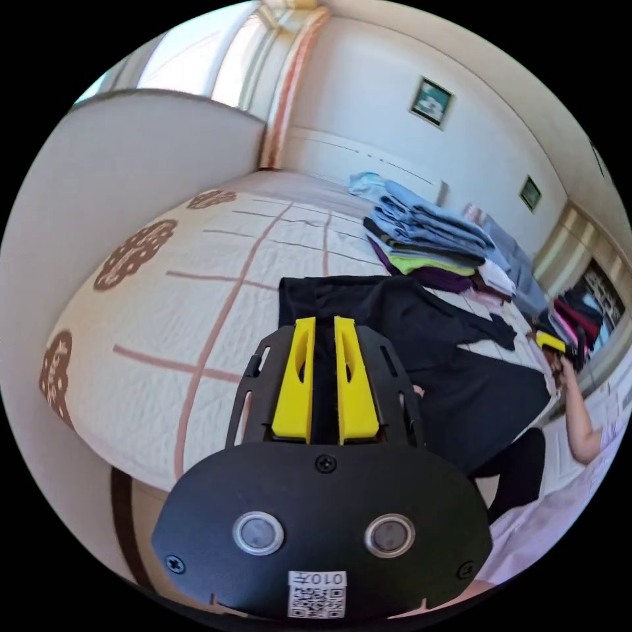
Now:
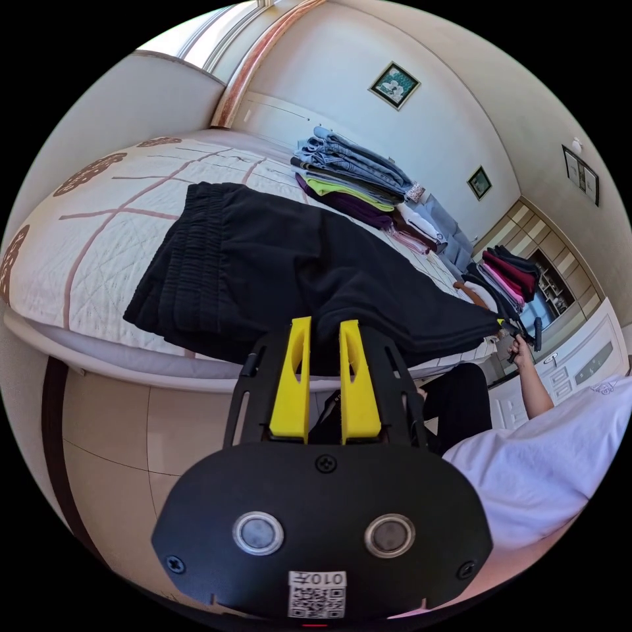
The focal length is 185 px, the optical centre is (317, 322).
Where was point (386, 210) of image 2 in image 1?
[467, 275]
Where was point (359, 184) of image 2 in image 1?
[443, 254]
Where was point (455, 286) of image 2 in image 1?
[528, 335]
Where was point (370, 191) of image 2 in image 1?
[453, 259]
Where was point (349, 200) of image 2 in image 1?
[432, 272]
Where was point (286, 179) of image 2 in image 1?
[363, 251]
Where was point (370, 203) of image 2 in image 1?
[452, 271]
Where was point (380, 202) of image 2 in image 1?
[461, 267]
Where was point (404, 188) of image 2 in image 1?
[485, 249]
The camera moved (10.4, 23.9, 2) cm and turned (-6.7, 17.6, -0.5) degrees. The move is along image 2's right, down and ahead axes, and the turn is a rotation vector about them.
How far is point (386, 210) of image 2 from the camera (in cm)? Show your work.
Match in image 1: (467, 275)
Lens distortion: too large to triangulate
Depth ~ 72.3 cm
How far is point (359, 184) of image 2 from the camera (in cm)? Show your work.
Match in image 1: (443, 254)
Lens distortion: too large to triangulate
Depth ~ 60.1 cm
